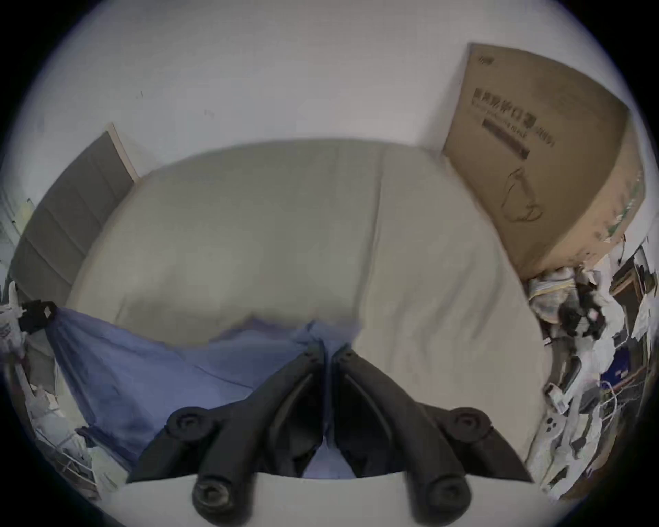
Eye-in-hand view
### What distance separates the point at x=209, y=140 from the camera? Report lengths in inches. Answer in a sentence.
The point at x=209, y=140 is at a depth of 23.6 in.

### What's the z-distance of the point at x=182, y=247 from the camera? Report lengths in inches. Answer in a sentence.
From the viewpoint of this photo, the point at x=182, y=247 is 14.0 in away.

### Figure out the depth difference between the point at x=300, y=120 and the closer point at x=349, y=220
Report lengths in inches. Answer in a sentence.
Compared with the point at x=349, y=220, the point at x=300, y=120 is farther from the lens by 7.5 in.

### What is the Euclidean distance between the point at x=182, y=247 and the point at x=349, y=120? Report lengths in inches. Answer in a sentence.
The estimated distance from the point at x=349, y=120 to the point at x=182, y=247 is 26.1 in.

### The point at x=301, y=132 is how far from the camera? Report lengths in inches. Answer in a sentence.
Looking through the camera, the point at x=301, y=132 is about 24.2 in away.

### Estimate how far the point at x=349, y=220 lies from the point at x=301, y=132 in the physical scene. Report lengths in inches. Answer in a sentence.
The segment joining the point at x=301, y=132 and the point at x=349, y=220 has a length of 19.1 in.

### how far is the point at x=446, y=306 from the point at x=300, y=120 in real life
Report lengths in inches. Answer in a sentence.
A string stretched from the point at x=300, y=120 to the point at x=446, y=306 would measure 28.5 in.

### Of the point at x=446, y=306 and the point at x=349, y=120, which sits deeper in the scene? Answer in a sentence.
Of the point at x=446, y=306 and the point at x=349, y=120, the camera is farther from the point at x=349, y=120.

